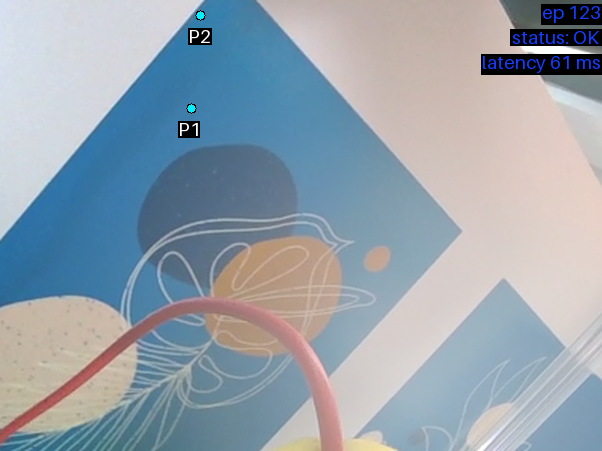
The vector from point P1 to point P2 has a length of 3 inches.
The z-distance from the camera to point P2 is 19 inches.
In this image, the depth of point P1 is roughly 21 inches.
